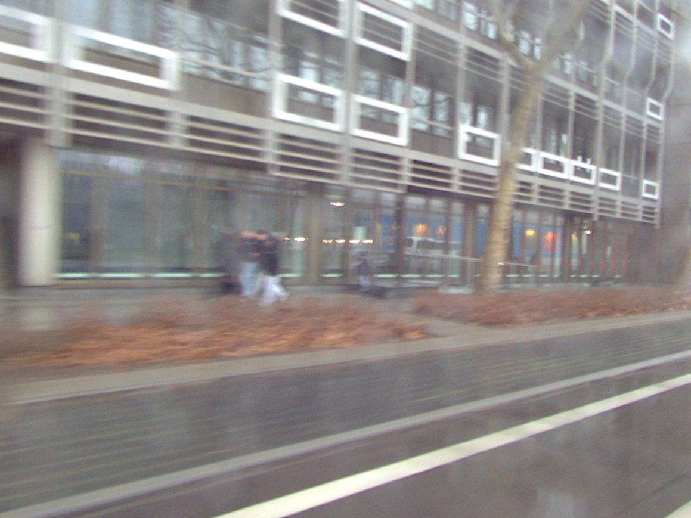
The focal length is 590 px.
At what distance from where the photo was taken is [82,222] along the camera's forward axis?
83.2ft

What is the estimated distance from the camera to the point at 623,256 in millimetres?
32863

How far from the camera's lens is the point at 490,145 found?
2259 cm

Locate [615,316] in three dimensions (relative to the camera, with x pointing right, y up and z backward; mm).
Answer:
(6820, -1411, -14915)

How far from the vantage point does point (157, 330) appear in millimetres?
8630

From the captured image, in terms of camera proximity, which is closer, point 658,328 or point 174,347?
point 174,347

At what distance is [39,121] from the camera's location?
37.2ft

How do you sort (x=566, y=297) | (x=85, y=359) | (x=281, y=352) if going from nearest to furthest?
(x=85, y=359), (x=281, y=352), (x=566, y=297)

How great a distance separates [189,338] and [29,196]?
21.8 ft

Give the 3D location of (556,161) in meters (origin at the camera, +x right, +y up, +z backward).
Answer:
(9.28, 4.13, -26.04)

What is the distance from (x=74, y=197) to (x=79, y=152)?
815cm

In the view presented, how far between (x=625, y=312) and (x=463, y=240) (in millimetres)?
7620

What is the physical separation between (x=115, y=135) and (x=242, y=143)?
299cm

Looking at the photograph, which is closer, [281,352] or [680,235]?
[281,352]

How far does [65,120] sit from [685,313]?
51.4 ft

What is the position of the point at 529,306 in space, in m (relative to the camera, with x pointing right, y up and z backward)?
(3.94, -0.99, -12.68)

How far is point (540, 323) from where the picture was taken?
1246 centimetres

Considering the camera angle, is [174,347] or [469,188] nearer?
[174,347]

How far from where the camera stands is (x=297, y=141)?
1530cm

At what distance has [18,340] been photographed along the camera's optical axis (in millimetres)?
7341

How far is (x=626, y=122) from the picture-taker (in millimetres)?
27874

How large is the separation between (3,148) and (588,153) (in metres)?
24.4

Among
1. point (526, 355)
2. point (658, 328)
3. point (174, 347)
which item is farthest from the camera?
point (658, 328)
